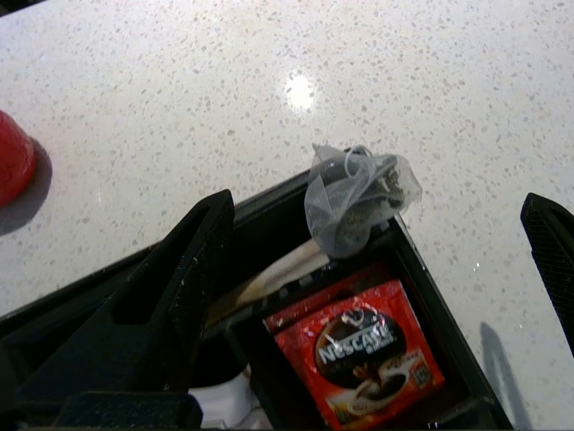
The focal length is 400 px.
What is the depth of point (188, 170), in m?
0.27
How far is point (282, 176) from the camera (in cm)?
26.7
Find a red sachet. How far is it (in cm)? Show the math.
Pixel: (354, 348)
Edge pixels: (307, 389), (420, 328)
Size in pixels = sqrt((420 - 307)**2 + (389 - 328)**2) = 128 px
Real size ~ 5.9 cm
Depth = focal length * real size / size in pixels = 400 * 5.9 / 128 = 18.4 cm
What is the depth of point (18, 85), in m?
0.30
